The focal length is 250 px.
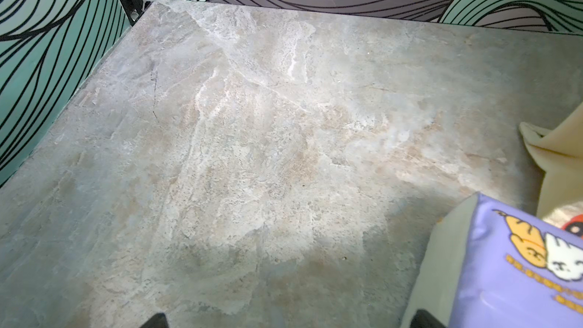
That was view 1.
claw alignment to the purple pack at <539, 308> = right 0.10 metres, up 0.00 metres
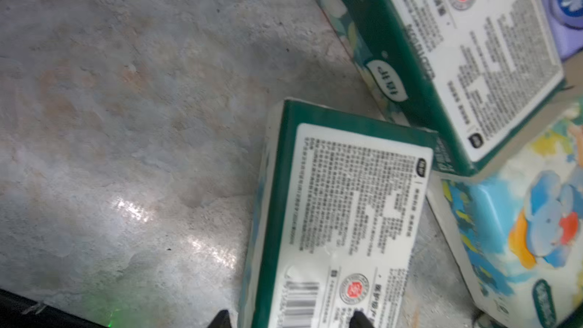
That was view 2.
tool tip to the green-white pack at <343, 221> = 0.05 metres
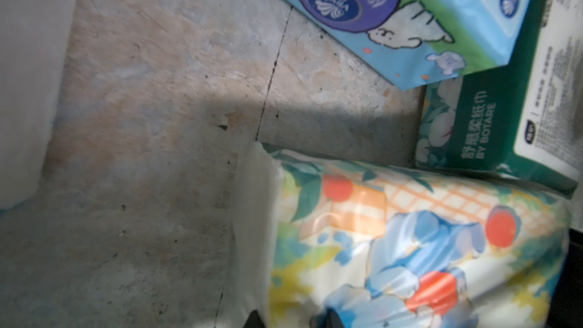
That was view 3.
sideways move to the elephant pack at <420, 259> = right 0.05 metres
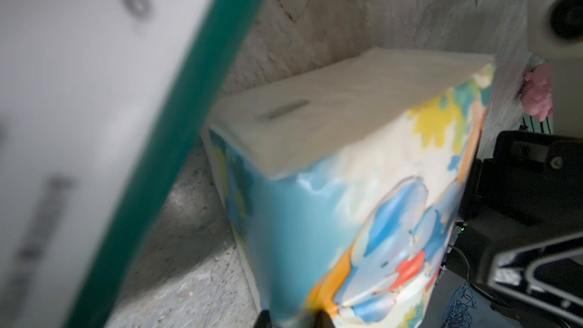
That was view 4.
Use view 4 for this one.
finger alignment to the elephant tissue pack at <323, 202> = right 0.01 metres, up 0.06 metres
